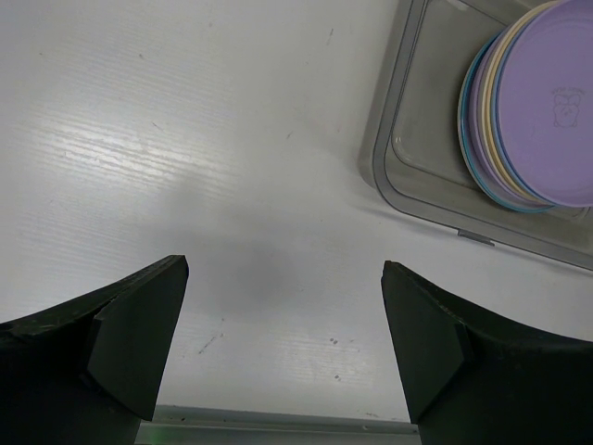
(1) Depth estimate for point x=548, y=125, please. [inches] Tell me briefly.
Solution: The estimated depth of point x=548, y=125 from the camera is 14.3 in.
(2) From this vantage point, how far off is point x=496, y=295? [inches] Tell me briefly.
Solution: Point x=496, y=295 appears at a camera distance of 17.1 in.
(3) From the camera's point of view, is point x=552, y=253 or point x=349, y=217 farther away? Tell me briefly.
Solution: Depth comparison of point x=349, y=217 and point x=552, y=253: the farther is point x=552, y=253.
(4) Tell me the distance from the viewpoint to point x=346, y=106. [inches] Tell me briefly.
Solution: The depth of point x=346, y=106 is 13.9 in.
(5) Tell me the distance between point x=346, y=106 and point x=496, y=295. [inches] Tell me briefly.
Solution: The vector from point x=346, y=106 to point x=496, y=295 has a length of 11.4 in.
